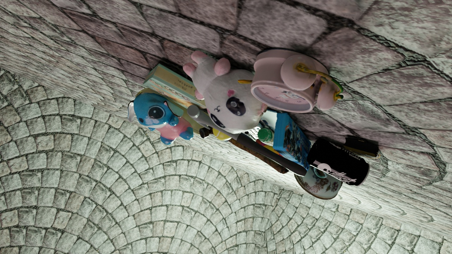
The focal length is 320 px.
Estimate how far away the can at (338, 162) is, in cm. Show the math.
Opposite edges: (310, 148), (366, 176)
Actual span across the view ~ 16.8 cm
Span in pixels = sqrt((366 - 310)**2 + (176 - 148)**2) = 63 px
Depth = focal length * actual span / span in pixels = 320 * 16.8 / 63 = 85.3 cm
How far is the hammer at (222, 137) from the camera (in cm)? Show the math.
Opposite edges: (199, 130), (288, 170)
Actual span across the view ~ 27.9 cm
Span in pixels = sqrt((288 - 199)**2 + (170 - 130)**2) = 98 px
Depth = focal length * actual span / span in pixels = 320 * 27.9 / 98 = 91.1 cm
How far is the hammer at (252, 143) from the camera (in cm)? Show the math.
Opposite edges: (187, 108), (305, 175)
Actual span across the view ~ 32.6 cm
Span in pixels = sqrt((305 - 187)**2 + (175 - 108)**2) = 136 px
Depth = focal length * actual span / span in pixels = 320 * 32.6 / 136 = 76.7 cm
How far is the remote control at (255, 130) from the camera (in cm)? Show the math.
Opposite edges: (249, 135), (262, 126)
Actual span across the view ~ 5.0 cm
Span in pixels = sqrt((262 - 249)**2 + (135 - 126)**2) = 16 px
Depth = focal length * actual span / span in pixels = 320 * 5.0 / 16 = 100.0 cm
